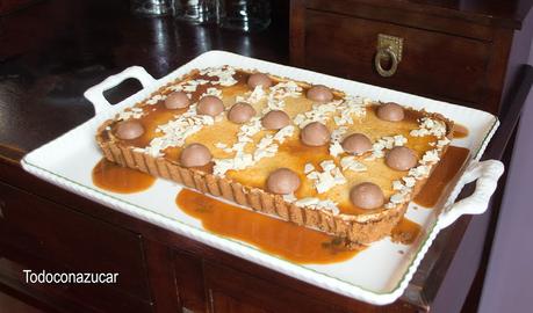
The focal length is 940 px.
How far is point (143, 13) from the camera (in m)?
1.285
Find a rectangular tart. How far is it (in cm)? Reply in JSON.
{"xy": [281, 150], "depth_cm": 87.2}
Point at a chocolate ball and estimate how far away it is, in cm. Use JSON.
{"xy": [401, 159], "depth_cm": 83.6}
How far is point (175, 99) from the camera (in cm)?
94.3
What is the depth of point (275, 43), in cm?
116.0
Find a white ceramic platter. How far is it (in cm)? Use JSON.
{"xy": [336, 277], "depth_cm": 75.5}
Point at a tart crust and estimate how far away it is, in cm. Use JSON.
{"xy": [264, 198], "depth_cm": 82.0}
